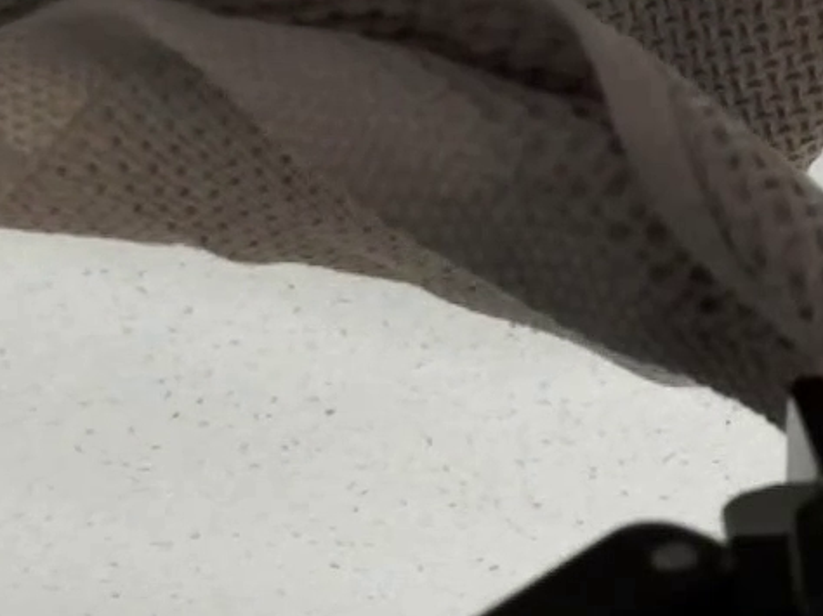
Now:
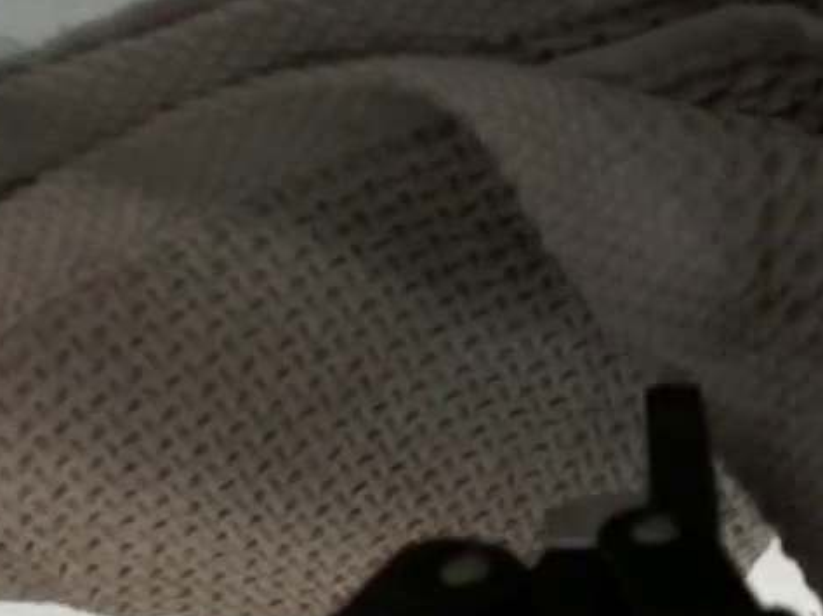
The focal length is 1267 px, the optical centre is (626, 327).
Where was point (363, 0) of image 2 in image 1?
out of view
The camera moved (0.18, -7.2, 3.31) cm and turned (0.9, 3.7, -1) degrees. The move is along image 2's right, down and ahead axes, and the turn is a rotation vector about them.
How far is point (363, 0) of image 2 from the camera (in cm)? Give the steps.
Match in image 1: out of view, so can't triangulate
Depth ≈ 16.9 cm
